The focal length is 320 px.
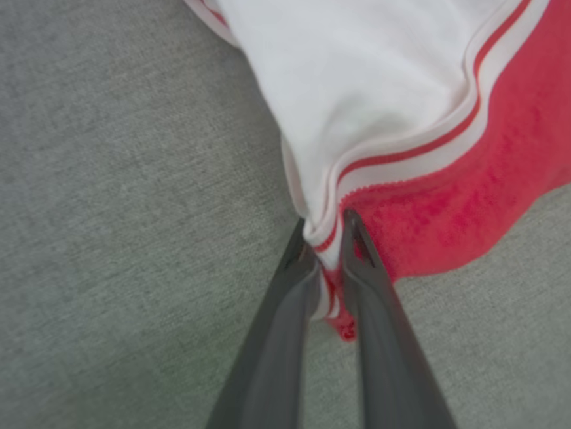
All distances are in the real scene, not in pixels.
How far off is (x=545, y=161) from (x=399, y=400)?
10.9cm

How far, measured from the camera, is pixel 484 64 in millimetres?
105

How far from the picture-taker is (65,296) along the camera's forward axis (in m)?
0.106

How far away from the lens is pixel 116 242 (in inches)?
4.21

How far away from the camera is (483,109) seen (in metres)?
0.105

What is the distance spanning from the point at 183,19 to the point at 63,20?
3.8cm

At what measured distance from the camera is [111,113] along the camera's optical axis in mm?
106

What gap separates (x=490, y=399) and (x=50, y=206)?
177mm

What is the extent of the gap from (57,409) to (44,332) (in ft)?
0.083

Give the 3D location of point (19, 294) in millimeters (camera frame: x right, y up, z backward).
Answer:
(-82, -25, -106)

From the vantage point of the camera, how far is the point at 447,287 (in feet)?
0.383

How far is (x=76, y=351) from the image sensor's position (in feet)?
0.352

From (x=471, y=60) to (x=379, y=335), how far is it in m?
0.100

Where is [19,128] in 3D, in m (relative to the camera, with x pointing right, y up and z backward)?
(-0.083, 0.027, -0.105)

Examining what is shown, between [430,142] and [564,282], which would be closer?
[430,142]

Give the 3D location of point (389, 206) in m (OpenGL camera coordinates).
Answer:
(0.036, 0.003, -0.106)

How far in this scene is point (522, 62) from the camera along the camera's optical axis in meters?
0.107

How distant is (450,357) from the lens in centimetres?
11.9
